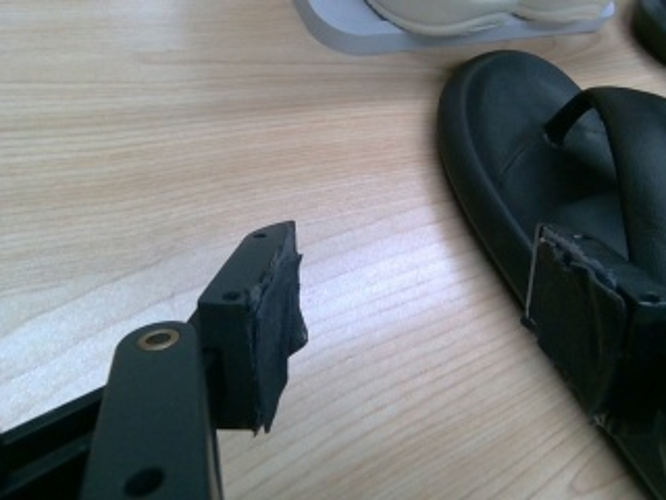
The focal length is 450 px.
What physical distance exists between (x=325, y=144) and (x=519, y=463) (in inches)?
5.93

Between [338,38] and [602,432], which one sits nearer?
[602,432]

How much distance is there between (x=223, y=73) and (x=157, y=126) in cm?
4.1

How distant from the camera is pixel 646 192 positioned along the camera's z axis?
0.539ft

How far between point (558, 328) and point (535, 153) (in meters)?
0.149

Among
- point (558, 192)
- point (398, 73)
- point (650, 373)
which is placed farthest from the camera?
point (398, 73)

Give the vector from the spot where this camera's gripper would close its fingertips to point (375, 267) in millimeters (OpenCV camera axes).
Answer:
(-2, 5, 72)

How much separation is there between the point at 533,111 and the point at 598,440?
158 mm

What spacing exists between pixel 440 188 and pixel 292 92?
0.081 m

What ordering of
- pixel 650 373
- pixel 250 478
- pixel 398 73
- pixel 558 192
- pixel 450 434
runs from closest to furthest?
pixel 650 373
pixel 250 478
pixel 450 434
pixel 558 192
pixel 398 73

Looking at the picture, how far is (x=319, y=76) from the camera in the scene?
219 millimetres

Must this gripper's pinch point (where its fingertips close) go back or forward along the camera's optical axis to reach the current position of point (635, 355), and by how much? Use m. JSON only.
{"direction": "back", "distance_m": 0.039}

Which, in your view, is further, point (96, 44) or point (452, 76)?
point (452, 76)

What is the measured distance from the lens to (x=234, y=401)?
79 millimetres

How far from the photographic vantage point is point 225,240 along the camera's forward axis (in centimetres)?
17.1

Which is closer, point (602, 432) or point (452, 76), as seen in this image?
point (602, 432)

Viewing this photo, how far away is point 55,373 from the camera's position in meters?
0.139

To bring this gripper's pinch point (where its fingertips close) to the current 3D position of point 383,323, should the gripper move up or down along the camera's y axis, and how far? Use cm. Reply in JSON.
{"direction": "down", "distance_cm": 2.6}

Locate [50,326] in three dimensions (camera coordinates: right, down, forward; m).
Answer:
(-0.086, 0.023, 0.145)

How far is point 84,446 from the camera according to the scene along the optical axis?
65 millimetres

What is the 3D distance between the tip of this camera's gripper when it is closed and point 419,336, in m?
0.072

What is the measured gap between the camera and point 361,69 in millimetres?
228

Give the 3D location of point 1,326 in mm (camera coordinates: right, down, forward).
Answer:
(-98, 22, 141)

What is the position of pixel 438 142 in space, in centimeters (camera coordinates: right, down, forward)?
(5.2, -5.3, 22.0)

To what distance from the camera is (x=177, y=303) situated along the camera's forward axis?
6.17 inches

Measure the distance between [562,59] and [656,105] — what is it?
120 mm

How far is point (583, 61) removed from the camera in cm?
29.0
